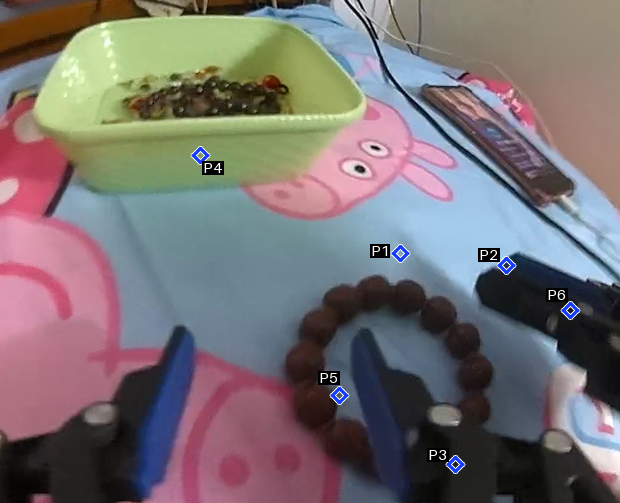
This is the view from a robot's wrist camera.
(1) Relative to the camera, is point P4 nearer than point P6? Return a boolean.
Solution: false
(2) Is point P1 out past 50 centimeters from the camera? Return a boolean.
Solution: false
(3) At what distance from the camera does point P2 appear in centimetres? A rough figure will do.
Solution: 16
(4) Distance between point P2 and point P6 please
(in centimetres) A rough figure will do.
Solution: 4
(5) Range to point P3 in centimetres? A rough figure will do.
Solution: 6
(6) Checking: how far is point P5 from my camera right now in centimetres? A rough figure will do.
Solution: 15
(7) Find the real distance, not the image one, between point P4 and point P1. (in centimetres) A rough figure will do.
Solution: 11
